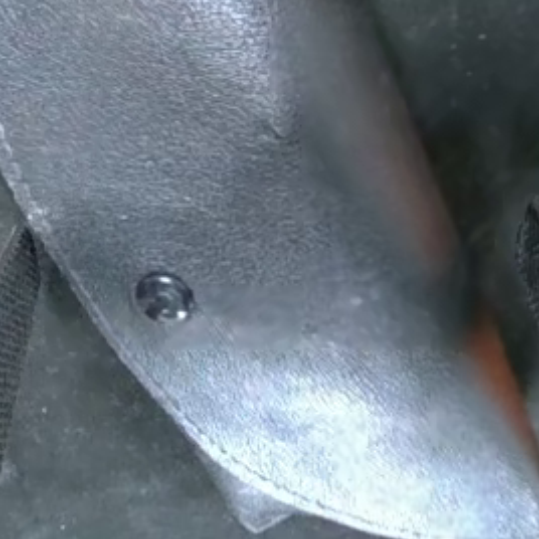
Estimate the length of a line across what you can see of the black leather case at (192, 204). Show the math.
Real size ≈ 6.1 cm
Endpoints: (75, 290), (387, 63)
Size in the image = √((387 − 75)² + (290 − 63)²) = 386 px
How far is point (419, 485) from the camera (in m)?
0.12
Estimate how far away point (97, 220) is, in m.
0.10
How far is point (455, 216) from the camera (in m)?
0.14
